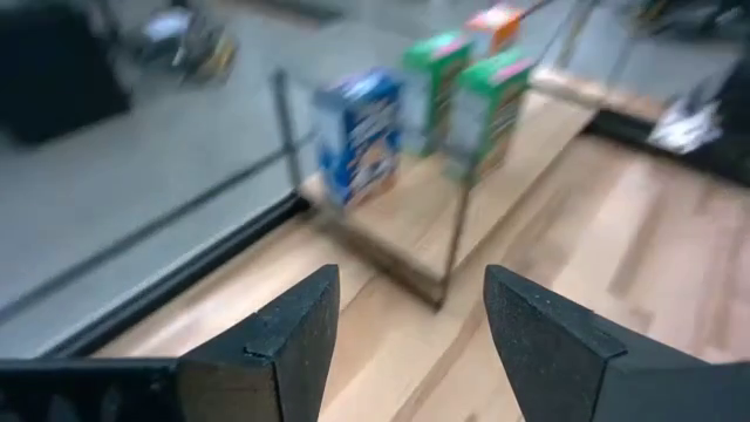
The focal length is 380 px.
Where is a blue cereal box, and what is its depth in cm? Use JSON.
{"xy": [358, 133], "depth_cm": 33.6}
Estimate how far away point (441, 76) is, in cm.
39.7
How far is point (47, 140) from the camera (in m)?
1.997
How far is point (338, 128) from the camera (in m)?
0.321
